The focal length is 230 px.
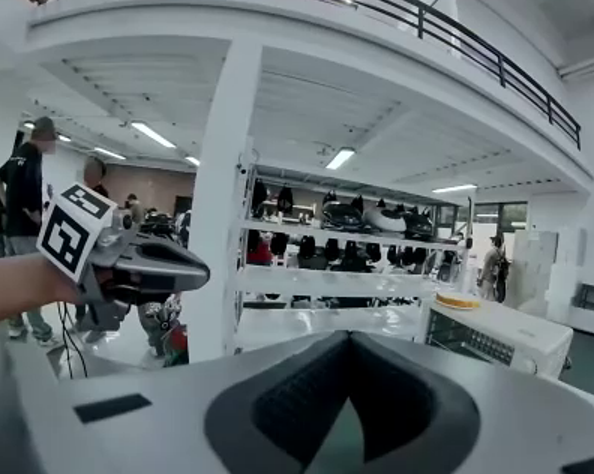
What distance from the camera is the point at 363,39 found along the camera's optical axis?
4.217 ft

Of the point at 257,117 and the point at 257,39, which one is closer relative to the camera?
the point at 257,39

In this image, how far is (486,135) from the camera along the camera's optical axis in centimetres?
164.9

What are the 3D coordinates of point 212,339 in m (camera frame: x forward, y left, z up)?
(1.445, 0.570, -0.664)

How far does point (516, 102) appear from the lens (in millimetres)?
1357

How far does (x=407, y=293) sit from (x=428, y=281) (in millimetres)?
587

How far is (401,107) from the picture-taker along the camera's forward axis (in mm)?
1939

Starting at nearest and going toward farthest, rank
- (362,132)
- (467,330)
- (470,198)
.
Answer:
(467,330)
(470,198)
(362,132)

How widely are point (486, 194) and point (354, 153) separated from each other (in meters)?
3.952

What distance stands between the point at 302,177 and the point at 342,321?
51.79 inches

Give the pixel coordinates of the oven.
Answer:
(497, 347)

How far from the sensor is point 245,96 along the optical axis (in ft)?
4.253

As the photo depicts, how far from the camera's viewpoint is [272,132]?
342.8 cm

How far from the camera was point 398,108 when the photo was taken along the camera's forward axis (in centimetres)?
199.2

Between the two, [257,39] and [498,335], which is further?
[257,39]

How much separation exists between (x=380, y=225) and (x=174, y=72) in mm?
2590

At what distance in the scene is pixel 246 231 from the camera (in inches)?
80.07

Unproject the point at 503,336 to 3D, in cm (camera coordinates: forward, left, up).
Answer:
(37.6, -47.2, -25.6)
